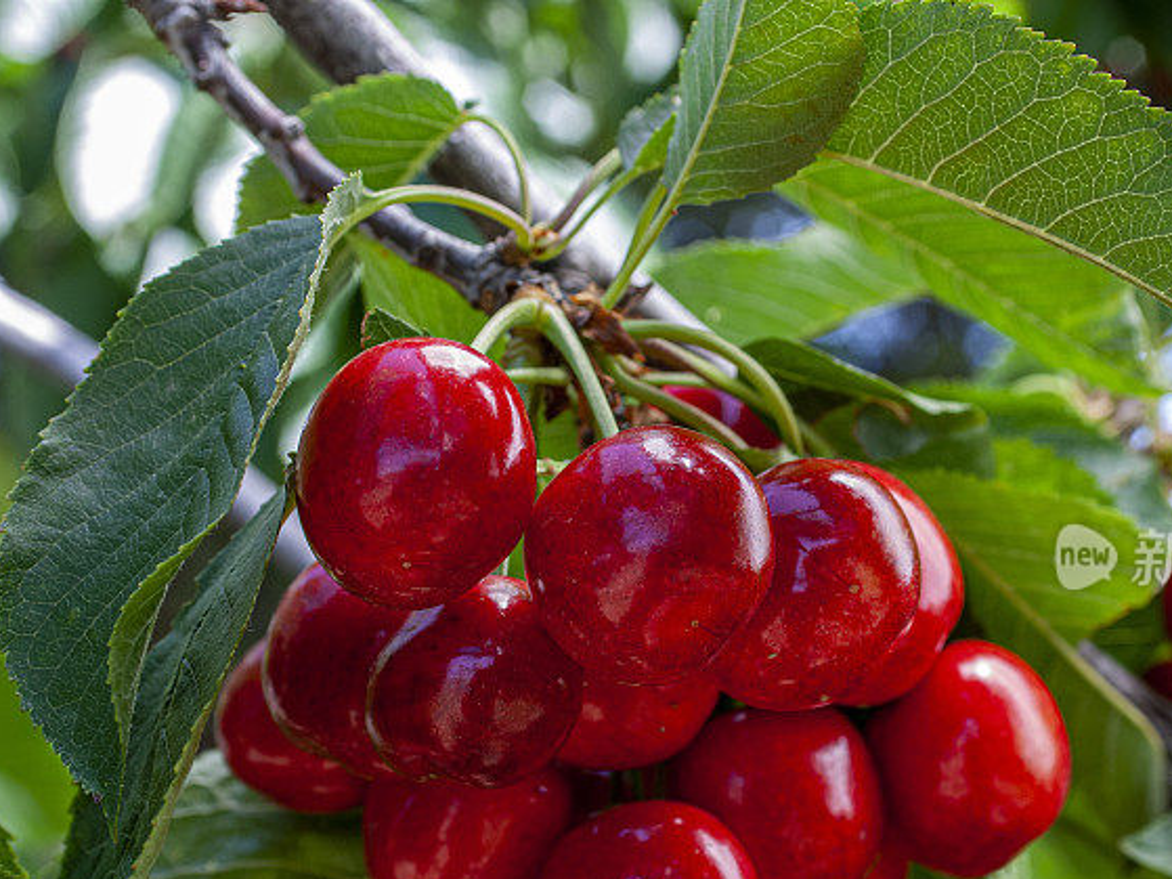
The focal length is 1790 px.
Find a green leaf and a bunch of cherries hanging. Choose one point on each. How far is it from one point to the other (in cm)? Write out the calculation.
Green leaf: pixel (145, 479), depth ≈ 16.4 cm
Bunch of cherries hanging: pixel (625, 687), depth ≈ 18.2 cm
Difference in the image plane ≈ 4.8 cm
Depth difference = 18.2 − 16.4 = 1.8 cm
Straight-line distance = √(difference in the image plane² + depth difference²) = √(4.8² + 1.8²) = 5.1 cm
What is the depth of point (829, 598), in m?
0.170
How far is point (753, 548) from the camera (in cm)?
16.3
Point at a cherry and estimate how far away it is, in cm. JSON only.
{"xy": [416, 473], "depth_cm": 15.8}
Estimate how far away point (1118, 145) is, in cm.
18.1
